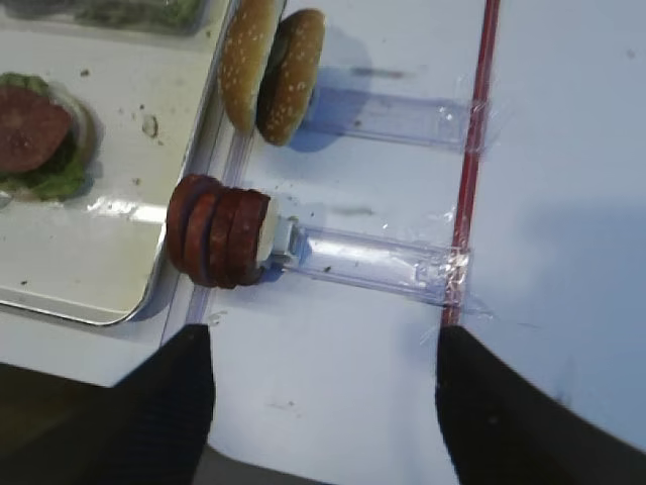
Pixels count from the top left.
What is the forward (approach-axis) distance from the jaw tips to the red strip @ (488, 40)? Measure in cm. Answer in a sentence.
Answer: Measured along the approach axis, the fingertips are short of the red strip @ (488, 40) by 29.3 cm.
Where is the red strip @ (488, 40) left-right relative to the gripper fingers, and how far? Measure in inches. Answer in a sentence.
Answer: The side-to-side move that centers the gripper on the red strip @ (488, 40) is 4.8 in right.
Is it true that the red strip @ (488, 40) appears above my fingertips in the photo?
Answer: Yes.
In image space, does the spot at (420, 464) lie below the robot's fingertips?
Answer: Yes.
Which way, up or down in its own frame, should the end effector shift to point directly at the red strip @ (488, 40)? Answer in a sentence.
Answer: To aim directly at the red strip @ (488, 40), the end effector must shift, in its own frame, up.
